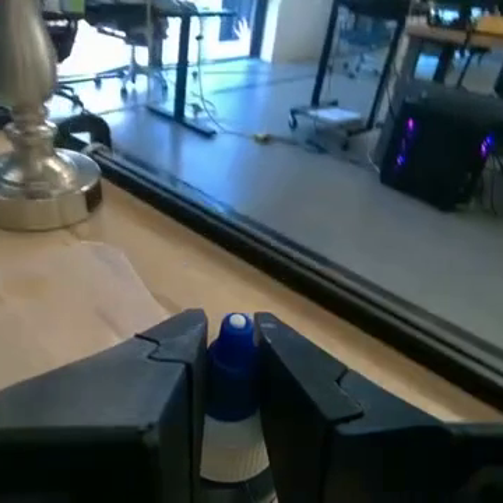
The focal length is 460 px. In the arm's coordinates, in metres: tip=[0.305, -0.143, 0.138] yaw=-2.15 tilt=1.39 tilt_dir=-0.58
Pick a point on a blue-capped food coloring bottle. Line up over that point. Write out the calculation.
Blue-capped food coloring bottle: at (234, 384)
Spot straight below the gripper: below the picture
Gap right in the picture ≈ -0.001 m
Gap up in the picture ≈ -0.019 m, ignoring height (the point only appears above the landing spot because of the viewpoint)
Picture right, in the arm's axes = (cos(yaw), sin(yaw)) = (cos(-2.15), sin(-2.15)) = (-0.547, -0.837)
Picture up, in the arm's axes = (-sin(yaw), cos(yaw)) = (0.837, -0.547)
Move = gap right × picture right + gap up × picture up = -0.001 × (-0.547, -0.837) + (-0.019) × (0.837, -0.547) = (-0.015, 0.011) m
Target = tip + move = (0.305, -0.143) + (-0.015, 0.011) = (0.290, -0.132) m
Length of the move = √((-0.015)² + 0.011²) = 0.019 m
Lined up already (within 0.02 m)? 0.019 < 0.02, so yes
